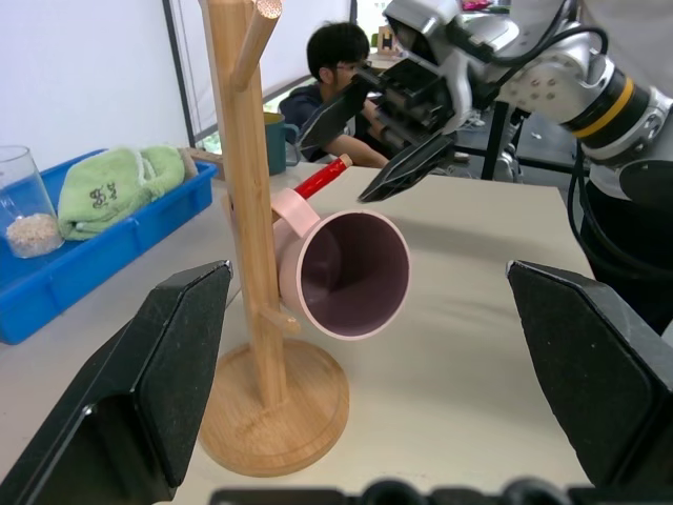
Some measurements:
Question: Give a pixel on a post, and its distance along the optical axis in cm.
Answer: (247, 189), 21.9 cm

